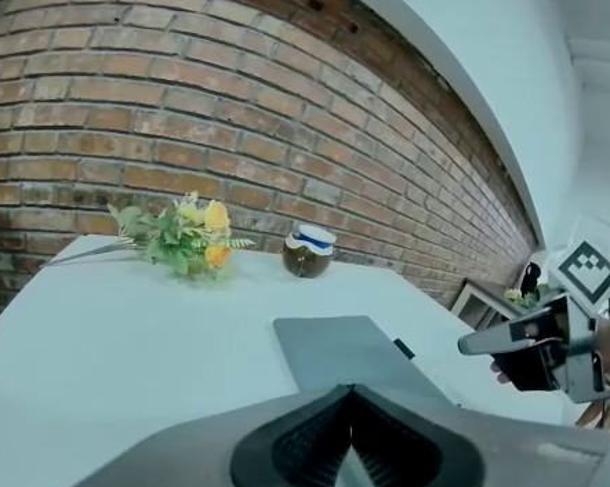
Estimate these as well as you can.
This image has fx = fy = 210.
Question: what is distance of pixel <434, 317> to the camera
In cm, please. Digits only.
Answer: 37.9

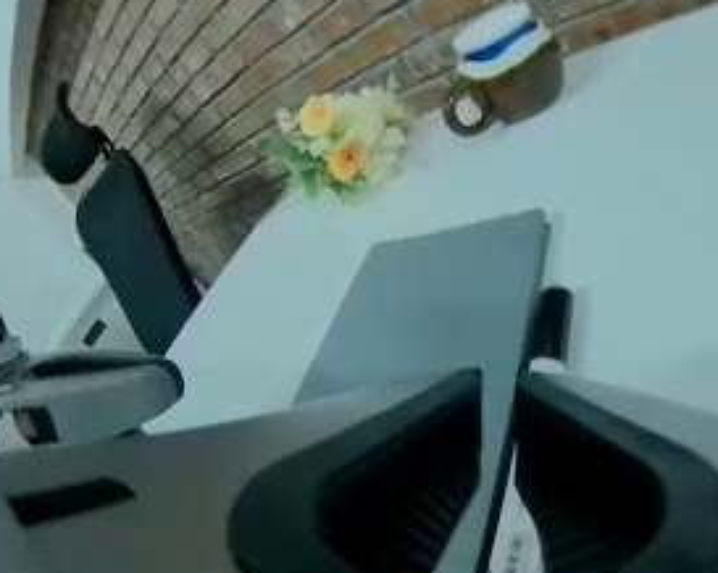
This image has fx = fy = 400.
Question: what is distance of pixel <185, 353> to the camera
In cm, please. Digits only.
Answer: 48.8

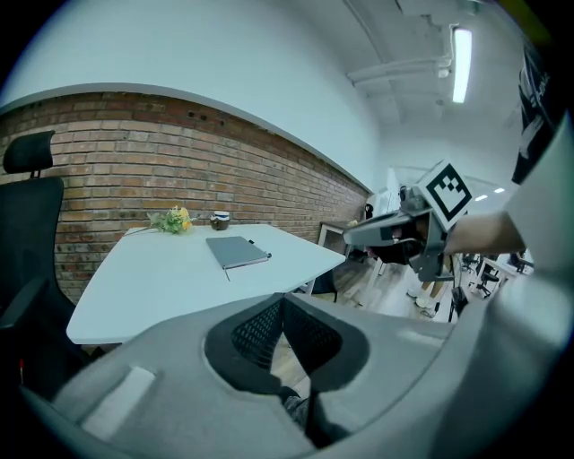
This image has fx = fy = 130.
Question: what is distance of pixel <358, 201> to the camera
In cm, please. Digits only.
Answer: 234.9

